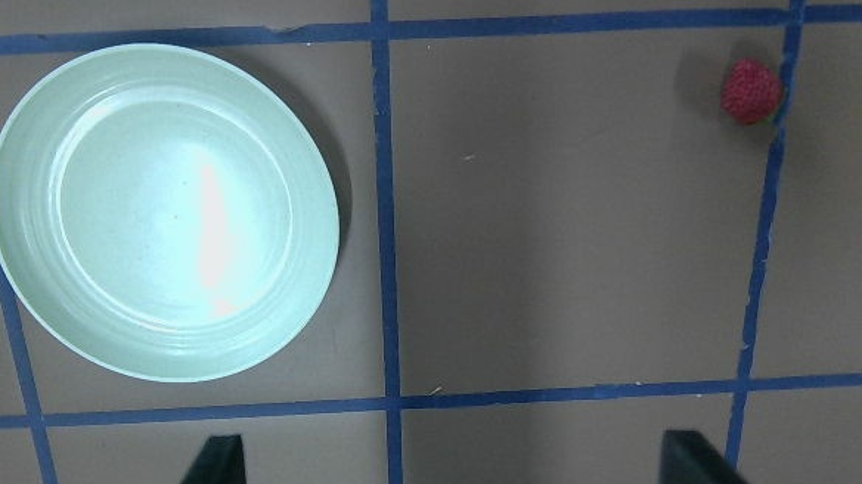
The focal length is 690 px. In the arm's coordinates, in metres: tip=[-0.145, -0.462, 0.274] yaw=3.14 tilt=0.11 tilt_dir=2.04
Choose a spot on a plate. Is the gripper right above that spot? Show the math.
Plate: pixel (161, 201)
Where the gripper would land: (405, 205)
Offset right in the image ~ -0.147 m
Offset up in the image ~ 0.008 m
Image right, in the arm's axes = (cos(yaw), sin(yaw)) = (cos(3.14), sin(3.14)) = (-1.000, 0.002)
Image up, in the arm's axes = (-sin(yaw), cos(yaw)) = (-0.002, -1.000)
Move = offset right * image right + offset up * image up = -0.147 * (-1.000, 0.002) + 0.008 * (-0.002, -1.000) = (0.147, -0.008) m
New position = tip + move = (-0.145, -0.462) + (0.147, -0.008) = (0.002, -0.470) m
Length of the move = sqrt(0.147**2 + (-0.008)**2) = 0.147 m
Lined up (within 0.02 m)? 0.147 >= 0.02, so no
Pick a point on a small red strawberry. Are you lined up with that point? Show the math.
Small red strawberry: pixel (752, 96)
Where the gripper would land: (405, 205)
Offset right in the image ~ 0.193 m
Offset up in the image ~ 0.062 m
Image right, in the arm's axes = (cos(yaw), sin(yaw)) = (cos(3.14), sin(3.14)) = (-1.000, 0.002)
Image up, in the arm's axes = (-sin(yaw), cos(yaw)) = (-0.002, -1.000)
Move = offset right * image right + offset up * image up = 0.193 * (-1.000, 0.002) + 0.062 * (-0.002, -1.000) = (-0.193, -0.062) m
New position = tip + move = (-0.145, -0.462) + (-0.193, -0.062) = (-0.338, -0.524) m
Length of the move = sqrt((-0.193)**2 + (-0.062)**2) = 0.203 m
Lined up (within 0.02 m)? 0.203 >= 0.02, so no
